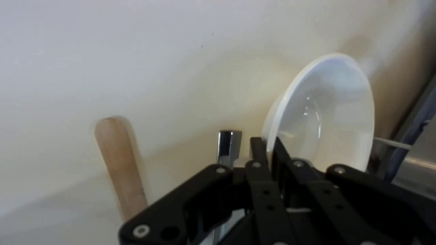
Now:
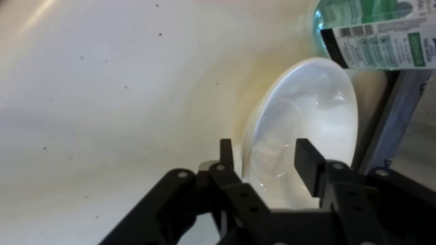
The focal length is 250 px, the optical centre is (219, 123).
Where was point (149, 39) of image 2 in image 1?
out of view
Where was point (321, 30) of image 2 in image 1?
out of view
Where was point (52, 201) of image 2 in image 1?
out of view
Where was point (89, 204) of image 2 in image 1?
out of view
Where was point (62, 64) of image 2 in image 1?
out of view
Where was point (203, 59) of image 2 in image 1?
out of view
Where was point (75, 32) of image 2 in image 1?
out of view
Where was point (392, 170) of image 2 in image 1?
on the gripper
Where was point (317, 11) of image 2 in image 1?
out of view
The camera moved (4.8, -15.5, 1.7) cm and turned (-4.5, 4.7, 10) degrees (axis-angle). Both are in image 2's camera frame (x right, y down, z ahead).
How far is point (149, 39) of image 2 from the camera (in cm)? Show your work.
Match in image 1: out of view, so can't triangulate
Depth by eye ≈ 13.5 cm
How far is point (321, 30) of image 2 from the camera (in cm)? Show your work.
Match in image 1: out of view, so can't triangulate
Depth by eye ≈ 21.1 cm
